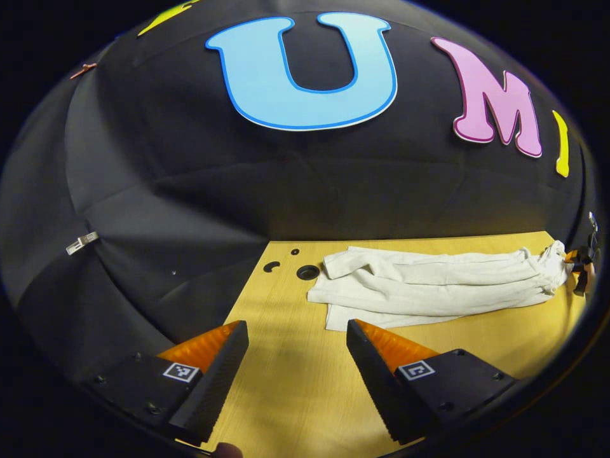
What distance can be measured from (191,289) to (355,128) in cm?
63.6

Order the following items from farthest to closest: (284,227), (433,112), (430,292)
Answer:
(284,227)
(430,292)
(433,112)

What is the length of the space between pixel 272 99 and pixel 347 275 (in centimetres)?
42.0

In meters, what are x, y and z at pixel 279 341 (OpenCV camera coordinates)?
(-0.041, 0.221, 0.301)

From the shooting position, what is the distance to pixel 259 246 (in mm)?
573

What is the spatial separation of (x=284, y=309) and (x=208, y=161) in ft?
1.238

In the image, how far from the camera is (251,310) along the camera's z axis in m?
0.374

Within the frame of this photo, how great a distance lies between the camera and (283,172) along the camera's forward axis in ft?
1.258

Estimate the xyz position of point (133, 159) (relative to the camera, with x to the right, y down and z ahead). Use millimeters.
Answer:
(-426, -203, 345)

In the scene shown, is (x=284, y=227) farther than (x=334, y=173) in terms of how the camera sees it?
Yes

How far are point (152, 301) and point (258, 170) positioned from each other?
518 millimetres

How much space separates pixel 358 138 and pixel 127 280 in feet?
2.208

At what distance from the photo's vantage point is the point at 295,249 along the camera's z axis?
559mm

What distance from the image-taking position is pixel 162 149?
34.2cm

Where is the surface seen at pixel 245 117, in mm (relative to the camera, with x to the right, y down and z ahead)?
(-100, -220, 292)

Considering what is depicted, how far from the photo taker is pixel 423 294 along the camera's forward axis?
34.4 centimetres

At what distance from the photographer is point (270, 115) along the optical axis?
28.7cm

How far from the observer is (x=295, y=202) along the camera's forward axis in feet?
1.456

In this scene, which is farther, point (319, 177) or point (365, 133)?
point (319, 177)

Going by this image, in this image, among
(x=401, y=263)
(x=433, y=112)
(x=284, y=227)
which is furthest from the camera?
(x=284, y=227)

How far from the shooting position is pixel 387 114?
10.46 inches

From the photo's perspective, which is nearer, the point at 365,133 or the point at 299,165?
the point at 365,133

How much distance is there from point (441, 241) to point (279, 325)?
0.488 m
